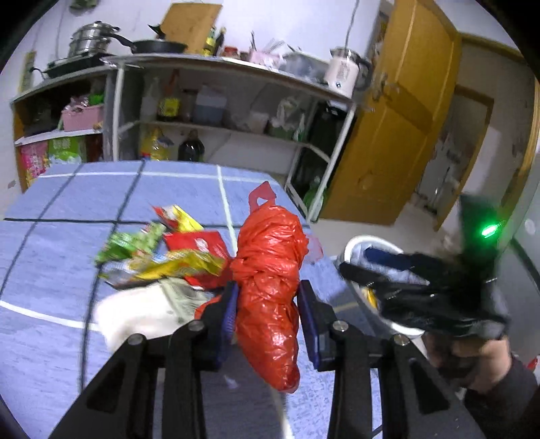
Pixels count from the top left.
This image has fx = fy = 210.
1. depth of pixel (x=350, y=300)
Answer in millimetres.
240 mm
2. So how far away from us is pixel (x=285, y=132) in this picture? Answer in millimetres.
1046 mm
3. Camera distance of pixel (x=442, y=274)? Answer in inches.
5.8 in
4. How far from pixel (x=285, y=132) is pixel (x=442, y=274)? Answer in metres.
1.075 m
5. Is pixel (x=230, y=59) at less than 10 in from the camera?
nope
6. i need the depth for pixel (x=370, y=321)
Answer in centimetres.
26.4 cm
